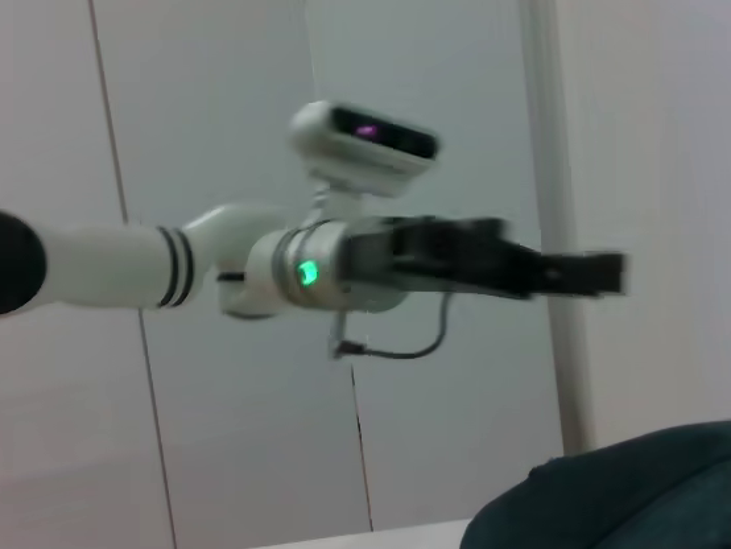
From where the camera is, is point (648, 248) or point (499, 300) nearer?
point (648, 248)

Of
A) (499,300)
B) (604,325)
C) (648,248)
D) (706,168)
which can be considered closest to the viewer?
(706,168)

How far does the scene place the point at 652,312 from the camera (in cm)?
107.9

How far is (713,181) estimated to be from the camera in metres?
0.88

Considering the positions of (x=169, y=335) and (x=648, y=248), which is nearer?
(x=648, y=248)

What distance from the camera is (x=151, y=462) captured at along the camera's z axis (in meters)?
1.57

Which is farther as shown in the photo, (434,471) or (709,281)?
(434,471)

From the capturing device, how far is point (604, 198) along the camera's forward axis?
3.938ft

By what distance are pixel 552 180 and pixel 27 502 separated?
1184 millimetres

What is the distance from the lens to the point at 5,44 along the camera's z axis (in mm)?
1477

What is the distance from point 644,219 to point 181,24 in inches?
35.65

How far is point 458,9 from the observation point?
1414mm

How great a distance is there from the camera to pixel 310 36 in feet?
4.78

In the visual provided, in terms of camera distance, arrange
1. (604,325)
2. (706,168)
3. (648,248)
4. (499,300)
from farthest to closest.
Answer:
(499,300), (604,325), (648,248), (706,168)

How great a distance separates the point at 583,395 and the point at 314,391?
0.51 meters

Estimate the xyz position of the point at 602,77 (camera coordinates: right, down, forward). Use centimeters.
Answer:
(33.8, -28.2, 115.0)

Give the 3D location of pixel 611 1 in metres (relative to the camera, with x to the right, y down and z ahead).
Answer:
(0.330, -0.366, 1.086)

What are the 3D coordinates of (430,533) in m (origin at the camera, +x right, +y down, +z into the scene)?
(0.062, 0.248, 0.768)

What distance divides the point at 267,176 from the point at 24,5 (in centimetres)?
53.3

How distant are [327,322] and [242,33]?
0.56 meters

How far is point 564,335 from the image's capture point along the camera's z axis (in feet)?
4.90

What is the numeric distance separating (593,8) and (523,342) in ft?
2.02

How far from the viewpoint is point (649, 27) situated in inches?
38.53
